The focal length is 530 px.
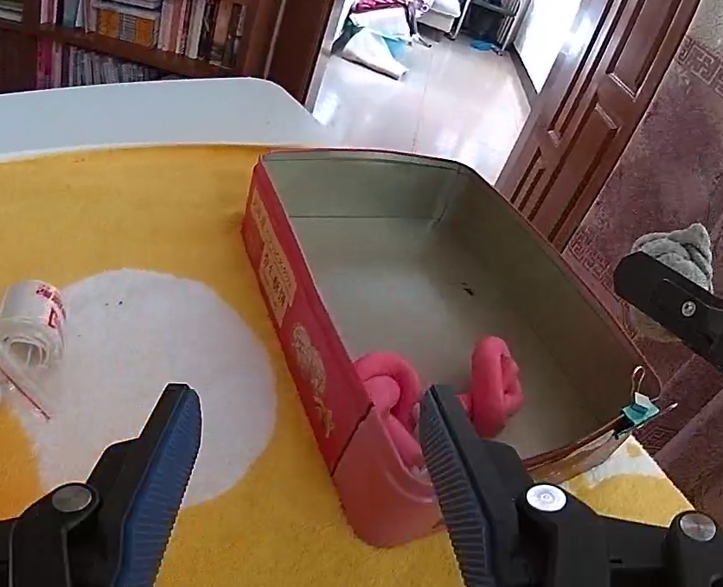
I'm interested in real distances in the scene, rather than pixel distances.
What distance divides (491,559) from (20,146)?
45.5 centimetres

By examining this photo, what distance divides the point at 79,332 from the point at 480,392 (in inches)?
8.53

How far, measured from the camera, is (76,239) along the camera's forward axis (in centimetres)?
31.0

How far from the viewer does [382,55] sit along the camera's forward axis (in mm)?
2930

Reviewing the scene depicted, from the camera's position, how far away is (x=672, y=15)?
0.878 m

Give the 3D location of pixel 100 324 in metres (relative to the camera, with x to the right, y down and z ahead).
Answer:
(-0.143, 0.019, 0.268)

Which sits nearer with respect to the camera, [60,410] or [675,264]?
[675,264]

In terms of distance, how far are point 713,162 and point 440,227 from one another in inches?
23.14

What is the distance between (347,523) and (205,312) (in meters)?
0.145

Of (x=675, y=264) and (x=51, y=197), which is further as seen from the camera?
(x=51, y=197)

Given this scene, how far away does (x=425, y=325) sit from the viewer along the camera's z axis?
1.132 ft

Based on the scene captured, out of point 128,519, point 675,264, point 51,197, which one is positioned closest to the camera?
point 128,519

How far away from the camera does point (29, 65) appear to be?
1488 mm

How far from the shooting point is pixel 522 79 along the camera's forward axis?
385.7 centimetres

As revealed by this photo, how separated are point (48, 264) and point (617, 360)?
0.355 m

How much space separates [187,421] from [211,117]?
1.480ft

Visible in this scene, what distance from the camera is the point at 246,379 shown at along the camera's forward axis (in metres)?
0.274

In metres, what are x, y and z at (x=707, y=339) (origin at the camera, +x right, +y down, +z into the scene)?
(0.111, 0.016, 0.145)

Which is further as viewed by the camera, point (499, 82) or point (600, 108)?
point (499, 82)

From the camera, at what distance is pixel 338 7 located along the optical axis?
1592 mm

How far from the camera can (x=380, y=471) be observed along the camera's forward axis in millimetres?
203

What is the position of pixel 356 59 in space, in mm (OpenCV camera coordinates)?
(-8, -1360, 2893)

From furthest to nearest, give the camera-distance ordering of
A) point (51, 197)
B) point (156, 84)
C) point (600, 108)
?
1. point (600, 108)
2. point (156, 84)
3. point (51, 197)
